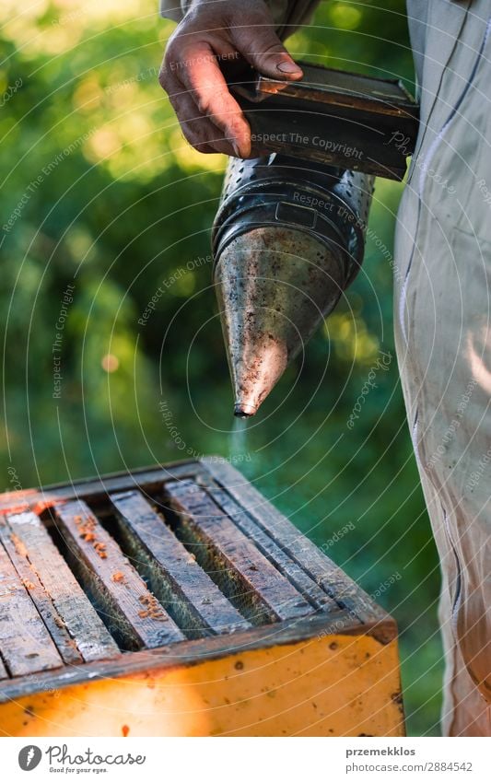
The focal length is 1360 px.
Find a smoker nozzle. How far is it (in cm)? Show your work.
Pixel: (283, 262)
Opposite edges: (240, 416), (309, 164)
Size in the image = √((309 − 240)² + (416 − 164)²) = 261 px
Actual size ≈ 20.0 cm
Depth = focal length × actual size / size in the image = 1360 × 20.0 / 261 = 104.2 cm
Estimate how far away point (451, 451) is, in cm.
100.4
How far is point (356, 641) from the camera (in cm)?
100.7
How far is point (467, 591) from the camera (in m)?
1.043
